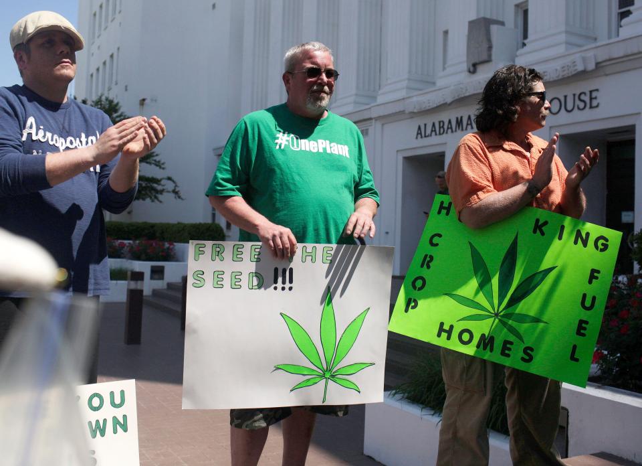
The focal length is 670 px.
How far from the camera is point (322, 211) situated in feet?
9.07

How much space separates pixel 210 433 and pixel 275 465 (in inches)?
39.7

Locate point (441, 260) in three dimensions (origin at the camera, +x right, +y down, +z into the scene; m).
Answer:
(0.52, 0.12, 2.89)

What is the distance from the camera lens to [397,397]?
4816 millimetres

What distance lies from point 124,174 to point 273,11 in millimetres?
20246

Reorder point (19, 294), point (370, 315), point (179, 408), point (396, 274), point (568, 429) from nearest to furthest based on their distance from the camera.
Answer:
point (19, 294)
point (370, 315)
point (568, 429)
point (179, 408)
point (396, 274)

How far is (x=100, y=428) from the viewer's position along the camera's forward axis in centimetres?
257

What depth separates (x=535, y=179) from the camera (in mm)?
2742

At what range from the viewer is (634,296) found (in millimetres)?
4602

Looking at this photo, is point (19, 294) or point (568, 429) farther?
point (568, 429)

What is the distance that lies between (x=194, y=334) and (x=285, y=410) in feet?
1.68

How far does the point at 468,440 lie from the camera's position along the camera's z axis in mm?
2658

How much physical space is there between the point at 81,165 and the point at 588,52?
1030 cm

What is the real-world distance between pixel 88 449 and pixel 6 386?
418 mm

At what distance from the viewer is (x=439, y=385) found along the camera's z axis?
468 cm

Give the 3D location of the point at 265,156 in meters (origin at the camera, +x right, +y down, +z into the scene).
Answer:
(-0.23, -0.31, 2.76)

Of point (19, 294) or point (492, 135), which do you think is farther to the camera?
point (492, 135)

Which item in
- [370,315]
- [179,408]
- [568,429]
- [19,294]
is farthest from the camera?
[179,408]

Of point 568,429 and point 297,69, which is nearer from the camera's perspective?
point 297,69

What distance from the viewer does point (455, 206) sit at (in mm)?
2842

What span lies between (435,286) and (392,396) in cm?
218

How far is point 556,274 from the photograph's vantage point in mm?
2822

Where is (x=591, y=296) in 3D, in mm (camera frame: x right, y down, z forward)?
(1130, 267, 2807)
